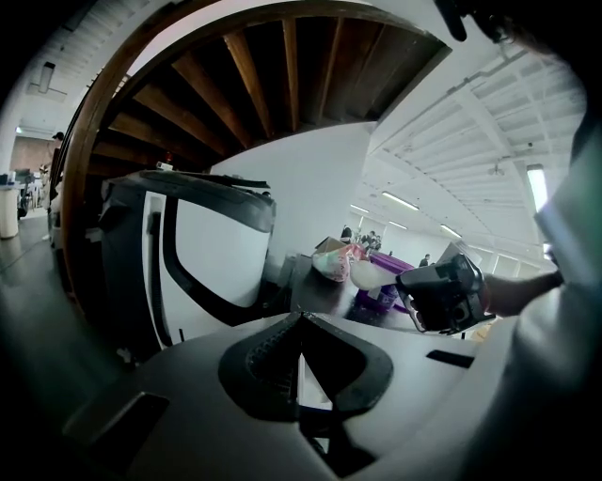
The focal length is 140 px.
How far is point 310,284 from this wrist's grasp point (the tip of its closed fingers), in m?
0.361

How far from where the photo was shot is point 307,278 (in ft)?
1.625

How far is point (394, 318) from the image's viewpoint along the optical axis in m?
0.376

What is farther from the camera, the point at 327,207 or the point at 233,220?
the point at 327,207

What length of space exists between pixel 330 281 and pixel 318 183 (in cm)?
130.0

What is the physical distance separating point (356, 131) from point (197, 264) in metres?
1.999

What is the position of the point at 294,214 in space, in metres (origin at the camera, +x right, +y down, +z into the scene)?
(-0.052, -0.321, 1.609)

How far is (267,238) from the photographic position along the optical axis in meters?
0.513

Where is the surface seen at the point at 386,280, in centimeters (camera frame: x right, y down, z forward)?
(12.3, 5.4, 18.0)

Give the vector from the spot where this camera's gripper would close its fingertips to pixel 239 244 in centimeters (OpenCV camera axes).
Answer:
(-18.2, -4.7, 28.5)

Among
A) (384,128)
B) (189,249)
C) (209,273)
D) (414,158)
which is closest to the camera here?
(189,249)

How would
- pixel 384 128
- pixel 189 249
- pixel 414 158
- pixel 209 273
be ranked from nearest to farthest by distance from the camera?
pixel 189 249 < pixel 209 273 < pixel 384 128 < pixel 414 158

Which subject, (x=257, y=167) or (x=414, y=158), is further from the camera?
(x=414, y=158)

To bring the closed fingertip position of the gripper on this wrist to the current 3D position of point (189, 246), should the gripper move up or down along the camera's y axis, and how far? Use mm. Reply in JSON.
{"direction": "up", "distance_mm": 43}

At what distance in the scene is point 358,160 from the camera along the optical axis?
148.9 cm

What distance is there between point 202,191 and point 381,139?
7.117ft

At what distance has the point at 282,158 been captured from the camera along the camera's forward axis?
1450 mm

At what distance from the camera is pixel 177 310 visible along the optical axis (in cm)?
34.3

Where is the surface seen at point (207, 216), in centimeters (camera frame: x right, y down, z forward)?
(-23.9, -6.8, 33.0)

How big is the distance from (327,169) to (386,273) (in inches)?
62.85

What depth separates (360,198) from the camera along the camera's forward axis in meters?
4.416

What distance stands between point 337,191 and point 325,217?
337 mm

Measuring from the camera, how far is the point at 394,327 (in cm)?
32.2

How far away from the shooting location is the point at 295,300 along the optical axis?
33.7cm

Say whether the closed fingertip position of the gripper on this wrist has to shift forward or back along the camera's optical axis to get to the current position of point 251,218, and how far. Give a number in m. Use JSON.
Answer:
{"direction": "forward", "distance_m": 0.295}

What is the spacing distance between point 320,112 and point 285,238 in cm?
139.9

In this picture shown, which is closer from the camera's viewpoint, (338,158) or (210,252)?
(210,252)
